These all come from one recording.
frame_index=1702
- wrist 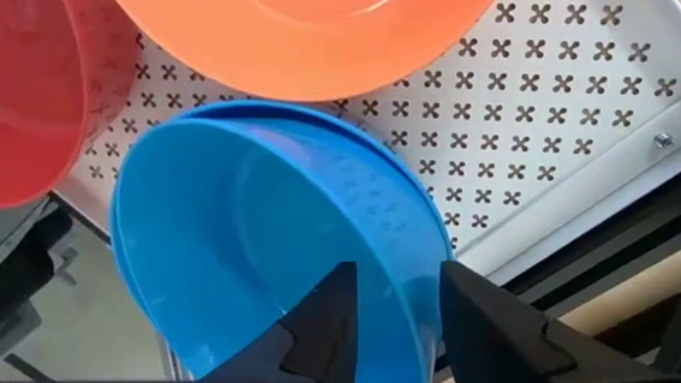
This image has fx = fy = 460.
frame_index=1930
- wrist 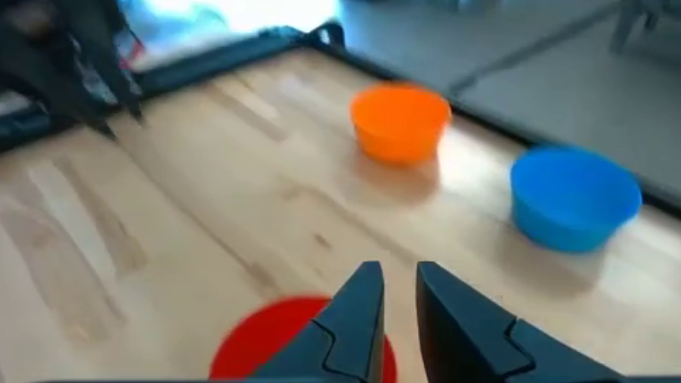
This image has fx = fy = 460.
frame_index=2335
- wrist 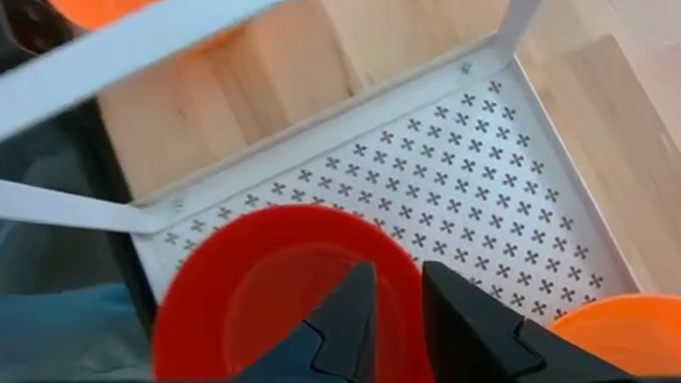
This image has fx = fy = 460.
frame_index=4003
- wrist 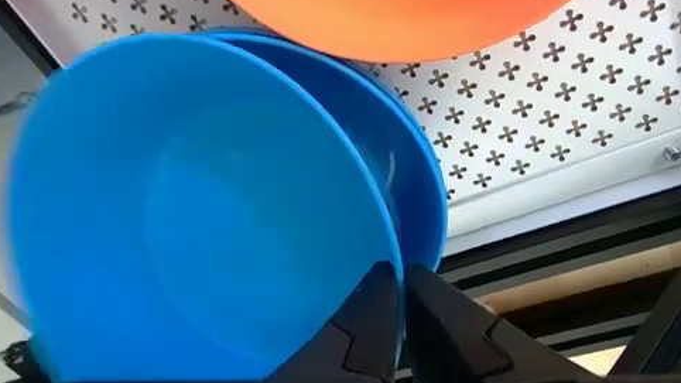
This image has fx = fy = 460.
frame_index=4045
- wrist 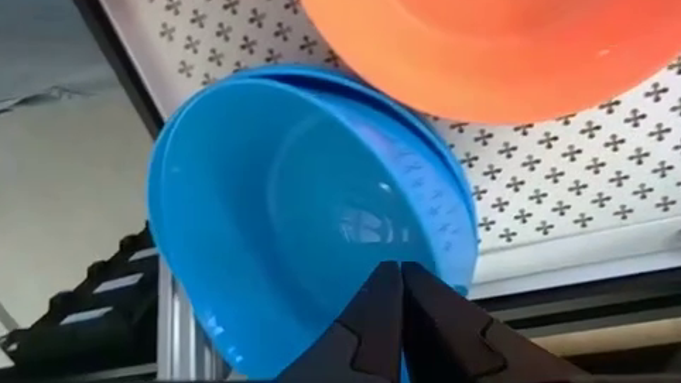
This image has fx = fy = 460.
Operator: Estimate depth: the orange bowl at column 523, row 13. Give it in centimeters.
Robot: roughly 15.6 cm
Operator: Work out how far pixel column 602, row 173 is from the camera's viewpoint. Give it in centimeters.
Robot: roughly 18.1 cm
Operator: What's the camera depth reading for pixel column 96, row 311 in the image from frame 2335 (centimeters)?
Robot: roughly 25.2 cm
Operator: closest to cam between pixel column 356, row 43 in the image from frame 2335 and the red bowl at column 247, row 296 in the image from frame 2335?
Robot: the red bowl at column 247, row 296 in the image from frame 2335
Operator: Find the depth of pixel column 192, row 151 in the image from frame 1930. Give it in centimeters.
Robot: roughly 56.6 cm
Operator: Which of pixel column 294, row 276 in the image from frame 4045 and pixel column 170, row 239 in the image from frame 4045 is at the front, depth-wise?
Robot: pixel column 170, row 239 in the image from frame 4045
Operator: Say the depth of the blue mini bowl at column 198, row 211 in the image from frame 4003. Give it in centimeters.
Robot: roughly 15.5 cm
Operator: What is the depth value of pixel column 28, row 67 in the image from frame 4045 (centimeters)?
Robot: roughly 22.1 cm
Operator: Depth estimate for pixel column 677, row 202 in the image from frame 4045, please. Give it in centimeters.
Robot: roughly 17.6 cm
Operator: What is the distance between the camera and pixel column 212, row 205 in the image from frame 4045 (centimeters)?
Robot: roughly 18.3 cm
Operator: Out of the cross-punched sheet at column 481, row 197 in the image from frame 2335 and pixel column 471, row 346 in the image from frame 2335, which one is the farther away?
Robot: the cross-punched sheet at column 481, row 197 in the image from frame 2335
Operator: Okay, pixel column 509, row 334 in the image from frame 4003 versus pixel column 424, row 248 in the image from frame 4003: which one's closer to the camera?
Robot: pixel column 509, row 334 in the image from frame 4003
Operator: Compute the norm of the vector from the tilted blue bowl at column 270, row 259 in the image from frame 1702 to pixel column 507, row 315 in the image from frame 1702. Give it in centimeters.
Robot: roughly 12.1 cm
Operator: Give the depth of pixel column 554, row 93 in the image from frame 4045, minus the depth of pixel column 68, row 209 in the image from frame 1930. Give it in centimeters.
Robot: -36.2 cm
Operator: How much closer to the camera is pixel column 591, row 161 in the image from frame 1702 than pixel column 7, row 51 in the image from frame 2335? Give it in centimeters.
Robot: 5.9 cm
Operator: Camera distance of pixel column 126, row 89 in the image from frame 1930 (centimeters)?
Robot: roughly 24.7 cm
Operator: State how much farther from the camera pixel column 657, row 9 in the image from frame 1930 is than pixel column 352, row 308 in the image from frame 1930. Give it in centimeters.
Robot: roughly 259.6 cm
